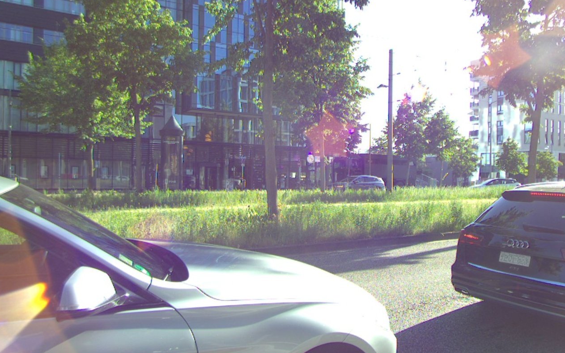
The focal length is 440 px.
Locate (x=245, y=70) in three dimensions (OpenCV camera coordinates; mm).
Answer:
(-733, -2026, 8696)

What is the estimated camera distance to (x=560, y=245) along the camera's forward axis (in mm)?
3989

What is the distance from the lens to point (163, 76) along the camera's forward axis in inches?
733

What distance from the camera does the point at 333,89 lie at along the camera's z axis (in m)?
24.1

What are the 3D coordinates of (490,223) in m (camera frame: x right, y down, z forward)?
(2.16, 0.47, 4.68)

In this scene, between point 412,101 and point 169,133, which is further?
point 412,101

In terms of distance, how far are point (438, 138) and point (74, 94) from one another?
22.1m

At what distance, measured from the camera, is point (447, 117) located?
96.2ft

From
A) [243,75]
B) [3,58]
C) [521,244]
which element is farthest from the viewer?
[3,58]

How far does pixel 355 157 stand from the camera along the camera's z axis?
44.4m

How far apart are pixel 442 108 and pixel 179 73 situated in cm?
1779

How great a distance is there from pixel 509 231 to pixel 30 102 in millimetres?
27963

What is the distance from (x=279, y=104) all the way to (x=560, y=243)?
19.1m

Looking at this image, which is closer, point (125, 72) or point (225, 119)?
point (125, 72)

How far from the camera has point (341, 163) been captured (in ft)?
144

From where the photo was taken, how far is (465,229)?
473 cm

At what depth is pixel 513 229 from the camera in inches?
169

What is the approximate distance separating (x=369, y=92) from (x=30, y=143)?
30769mm

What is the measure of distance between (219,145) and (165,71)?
29775 mm

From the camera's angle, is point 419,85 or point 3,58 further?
point 419,85

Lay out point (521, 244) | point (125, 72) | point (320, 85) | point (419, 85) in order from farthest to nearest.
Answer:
point (419, 85) > point (320, 85) > point (125, 72) > point (521, 244)

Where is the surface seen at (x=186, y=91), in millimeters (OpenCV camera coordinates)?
(-4609, -3935, 20949)

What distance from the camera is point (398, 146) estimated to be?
46.0 meters
